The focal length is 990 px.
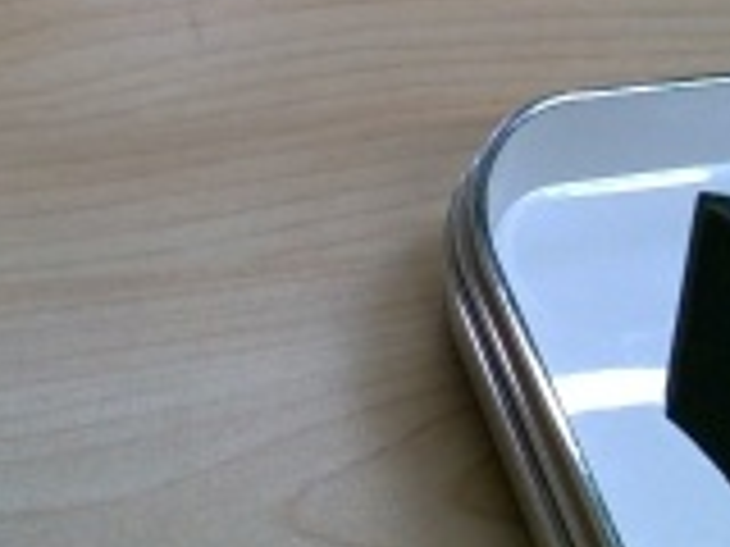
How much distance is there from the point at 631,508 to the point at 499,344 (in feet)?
0.139

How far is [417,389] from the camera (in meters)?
0.173

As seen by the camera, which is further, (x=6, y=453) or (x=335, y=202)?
(x=335, y=202)

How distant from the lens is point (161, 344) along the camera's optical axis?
0.162m

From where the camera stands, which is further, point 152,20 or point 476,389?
point 152,20

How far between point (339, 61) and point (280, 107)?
1.9cm

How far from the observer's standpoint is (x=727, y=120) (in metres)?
0.195

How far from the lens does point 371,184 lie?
191mm

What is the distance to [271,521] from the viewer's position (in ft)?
0.503

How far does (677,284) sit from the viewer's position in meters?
0.196

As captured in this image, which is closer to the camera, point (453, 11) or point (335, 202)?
point (335, 202)

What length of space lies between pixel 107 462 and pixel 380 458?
4.4cm

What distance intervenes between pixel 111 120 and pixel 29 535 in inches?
3.05

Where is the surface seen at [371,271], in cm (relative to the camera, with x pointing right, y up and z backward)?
(0.0, 0.1, -18.2)

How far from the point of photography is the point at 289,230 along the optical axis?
0.180 metres

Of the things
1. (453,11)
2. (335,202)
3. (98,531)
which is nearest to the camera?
(98,531)

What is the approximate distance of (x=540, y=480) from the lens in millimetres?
146

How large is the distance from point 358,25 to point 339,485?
3.96 inches

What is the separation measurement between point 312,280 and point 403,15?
0.072 meters

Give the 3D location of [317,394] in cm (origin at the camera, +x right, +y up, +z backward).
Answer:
(-0.9, -2.0, -16.6)

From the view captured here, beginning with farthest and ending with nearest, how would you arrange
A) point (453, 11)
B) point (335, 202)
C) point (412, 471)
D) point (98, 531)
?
point (453, 11) > point (335, 202) > point (412, 471) > point (98, 531)

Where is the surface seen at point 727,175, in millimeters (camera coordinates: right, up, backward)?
(70, 20, -209)

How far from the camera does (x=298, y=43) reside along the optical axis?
8.01 inches
